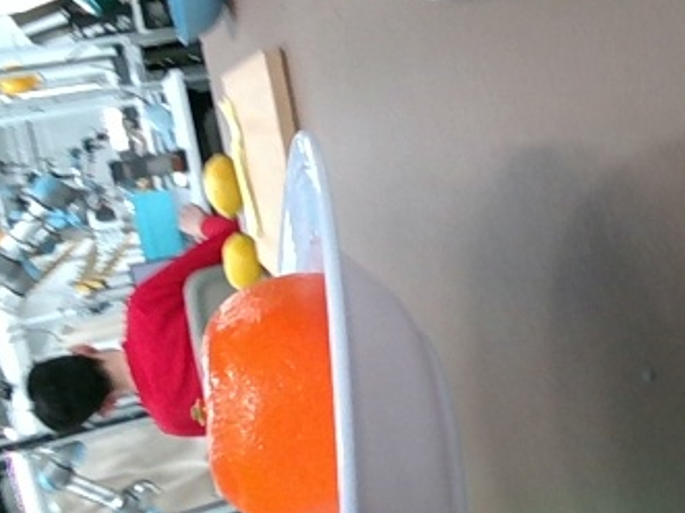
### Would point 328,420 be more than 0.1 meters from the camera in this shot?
yes

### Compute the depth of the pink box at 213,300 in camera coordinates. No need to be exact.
not in view

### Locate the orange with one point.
267,400

